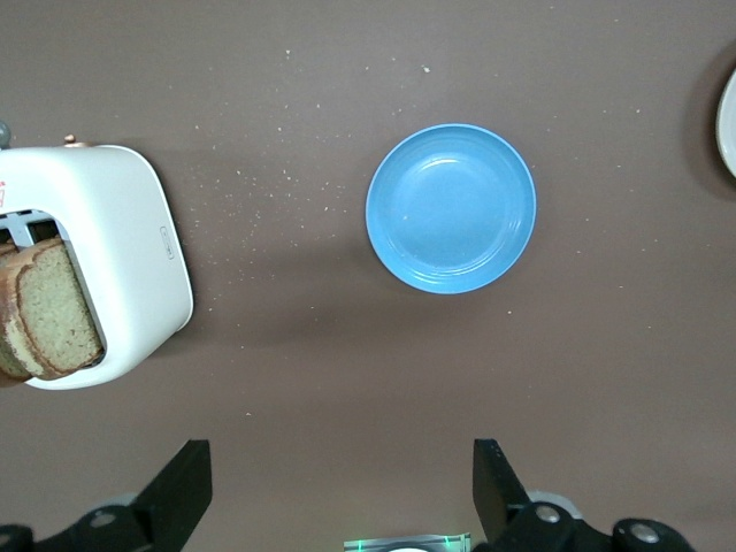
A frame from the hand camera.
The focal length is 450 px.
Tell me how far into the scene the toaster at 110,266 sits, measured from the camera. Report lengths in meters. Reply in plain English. Measured from the camera, the toaster at 110,266 is 0.397 m away.
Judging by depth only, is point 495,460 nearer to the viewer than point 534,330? yes
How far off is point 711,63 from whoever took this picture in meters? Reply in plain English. From the viewpoint of this photo, point 711,63 is 0.499 m away.
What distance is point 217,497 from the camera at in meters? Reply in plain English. In this image, the depth of point 217,497 is roughly 0.652 m.
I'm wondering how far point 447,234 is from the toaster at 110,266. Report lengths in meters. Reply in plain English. As the crow flies, the toaster at 110,266 to point 447,234 is 0.360 m.
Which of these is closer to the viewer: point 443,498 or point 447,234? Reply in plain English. Checking point 443,498 against point 447,234, the one with less depth is point 447,234.
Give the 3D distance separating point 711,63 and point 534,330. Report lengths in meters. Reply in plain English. Taking depth into account, point 711,63 and point 534,330 are 0.364 m apart.
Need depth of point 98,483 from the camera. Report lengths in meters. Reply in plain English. The scene depth at point 98,483 is 0.642 m.
